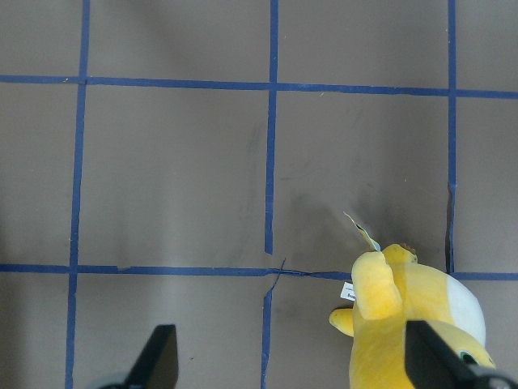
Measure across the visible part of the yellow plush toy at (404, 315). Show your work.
Actual size ≈ 15.4 cm
Opposite edges: (341, 332), (475, 297)
Size in the image = sqrt((475 - 341)^2 + (332 - 297)^2) = 138 px
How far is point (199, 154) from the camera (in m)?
0.477
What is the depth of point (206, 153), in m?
0.478
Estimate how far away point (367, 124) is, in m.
0.485
